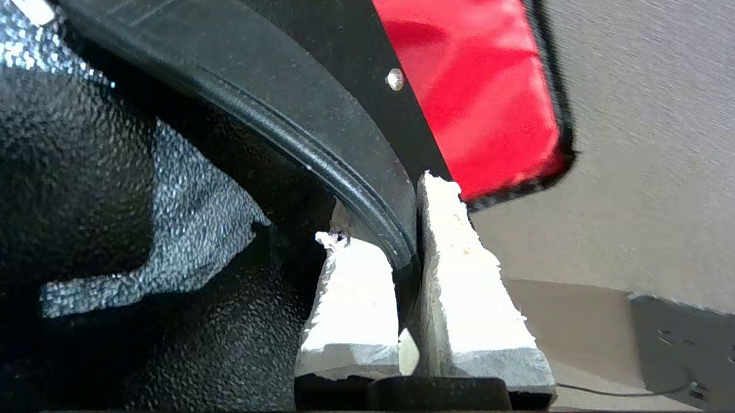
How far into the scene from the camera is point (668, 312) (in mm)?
289

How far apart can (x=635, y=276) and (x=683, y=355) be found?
0.089 m

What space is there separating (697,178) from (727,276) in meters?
0.077

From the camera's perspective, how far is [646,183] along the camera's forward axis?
0.230 meters

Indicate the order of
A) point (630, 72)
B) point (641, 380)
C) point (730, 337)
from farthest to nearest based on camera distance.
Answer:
point (641, 380) → point (730, 337) → point (630, 72)

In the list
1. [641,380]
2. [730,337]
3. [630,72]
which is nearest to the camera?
[630,72]

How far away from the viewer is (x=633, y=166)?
0.748 feet

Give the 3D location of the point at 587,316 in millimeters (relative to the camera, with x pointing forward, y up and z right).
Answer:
(348, -97, 193)

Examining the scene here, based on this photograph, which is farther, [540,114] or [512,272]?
[512,272]

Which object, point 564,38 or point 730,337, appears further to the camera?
point 730,337

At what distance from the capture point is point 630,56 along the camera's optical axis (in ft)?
0.624

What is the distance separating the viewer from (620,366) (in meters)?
0.367

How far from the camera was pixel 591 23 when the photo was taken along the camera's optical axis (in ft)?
0.624

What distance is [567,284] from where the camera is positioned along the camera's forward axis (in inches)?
13.18

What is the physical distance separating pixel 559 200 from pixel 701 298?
11.1 cm

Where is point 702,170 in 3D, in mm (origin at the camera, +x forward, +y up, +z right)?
(208, 19, 175)

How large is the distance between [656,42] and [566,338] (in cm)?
29.6

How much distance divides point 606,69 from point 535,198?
0.109m

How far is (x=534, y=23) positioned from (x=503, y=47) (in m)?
0.022

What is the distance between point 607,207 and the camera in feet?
0.844

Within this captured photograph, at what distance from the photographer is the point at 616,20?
18.5 cm

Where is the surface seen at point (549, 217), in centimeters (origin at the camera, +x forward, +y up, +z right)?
(29.3, -0.8, 13.4)

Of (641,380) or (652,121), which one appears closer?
(652,121)
